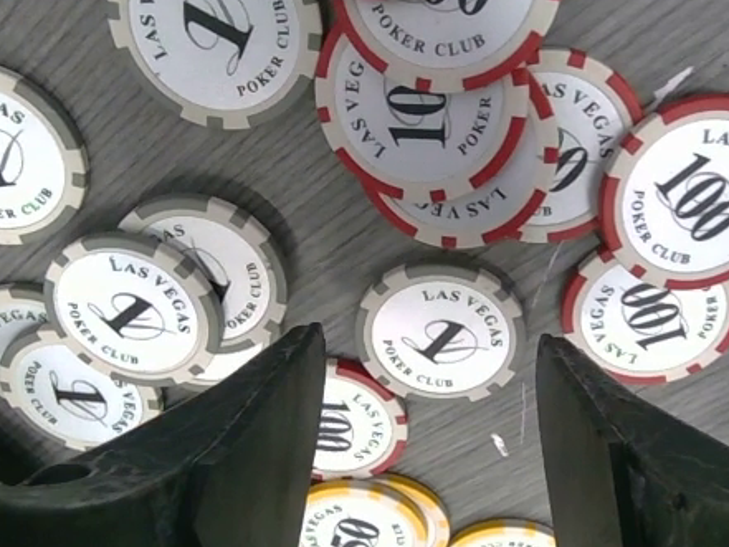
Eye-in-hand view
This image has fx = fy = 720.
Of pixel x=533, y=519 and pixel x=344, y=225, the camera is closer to pixel x=344, y=225.
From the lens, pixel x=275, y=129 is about 14.6 centimetres away.
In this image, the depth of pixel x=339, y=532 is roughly 20.1 centimetres.
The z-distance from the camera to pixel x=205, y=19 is 13.4 centimetres.
